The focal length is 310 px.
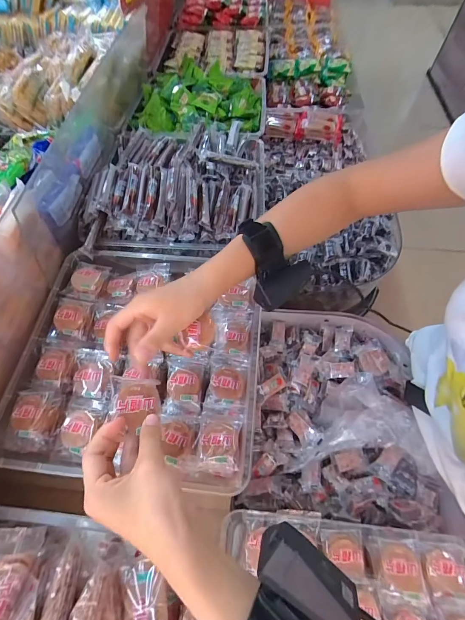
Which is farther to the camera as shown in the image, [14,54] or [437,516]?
[14,54]

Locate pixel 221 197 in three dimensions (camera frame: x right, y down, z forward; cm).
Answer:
(-2.0, -18.8, 51.2)

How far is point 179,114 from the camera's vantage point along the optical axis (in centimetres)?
66.2

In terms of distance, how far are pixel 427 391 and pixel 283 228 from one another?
264mm

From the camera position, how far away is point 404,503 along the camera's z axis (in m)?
0.424

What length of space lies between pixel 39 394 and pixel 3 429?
0.053 metres

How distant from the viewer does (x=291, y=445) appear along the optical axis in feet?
1.487

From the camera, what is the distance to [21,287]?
380 mm

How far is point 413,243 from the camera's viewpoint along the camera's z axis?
566 mm

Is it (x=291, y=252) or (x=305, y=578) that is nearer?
(x=305, y=578)

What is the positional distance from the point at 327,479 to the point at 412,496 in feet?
0.363

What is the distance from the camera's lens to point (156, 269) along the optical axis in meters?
0.470

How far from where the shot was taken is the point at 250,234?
1.096 ft

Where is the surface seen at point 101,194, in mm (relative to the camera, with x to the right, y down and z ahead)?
(-208, -184, 482)

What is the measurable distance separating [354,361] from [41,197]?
1.741 feet

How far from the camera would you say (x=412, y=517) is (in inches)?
16.06

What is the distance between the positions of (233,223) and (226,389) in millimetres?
254

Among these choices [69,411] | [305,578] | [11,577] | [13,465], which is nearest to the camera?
[305,578]

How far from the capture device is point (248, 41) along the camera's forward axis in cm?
89.1

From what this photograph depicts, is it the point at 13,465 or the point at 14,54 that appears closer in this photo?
the point at 13,465

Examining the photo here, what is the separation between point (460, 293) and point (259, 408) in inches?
11.80

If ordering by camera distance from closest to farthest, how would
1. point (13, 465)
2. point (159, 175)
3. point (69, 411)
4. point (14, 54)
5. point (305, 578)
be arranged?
1. point (305, 578)
2. point (13, 465)
3. point (69, 411)
4. point (159, 175)
5. point (14, 54)

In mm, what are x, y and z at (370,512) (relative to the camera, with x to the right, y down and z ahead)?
(181, 266, 419)
